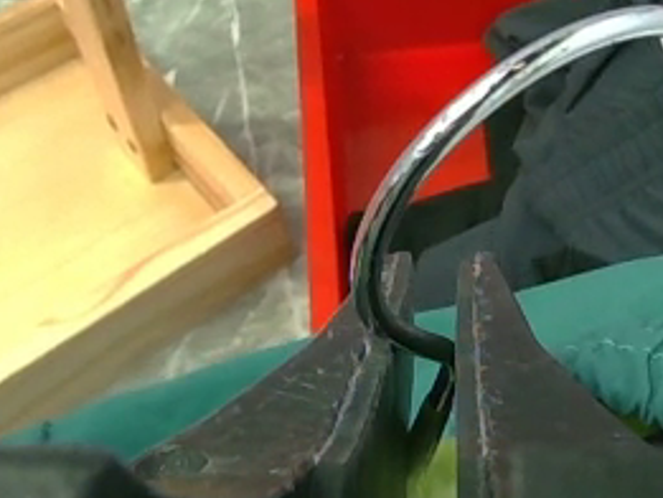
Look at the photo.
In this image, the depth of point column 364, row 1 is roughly 60.7 cm.
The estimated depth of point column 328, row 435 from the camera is 8.4 cm.
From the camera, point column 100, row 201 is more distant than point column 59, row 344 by 10.6 cm.
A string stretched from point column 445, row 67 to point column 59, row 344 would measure 29.0 cm.
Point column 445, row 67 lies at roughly 62.8 cm from the camera.
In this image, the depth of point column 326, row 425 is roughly 8.6 cm.
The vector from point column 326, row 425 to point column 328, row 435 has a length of 0.2 cm.
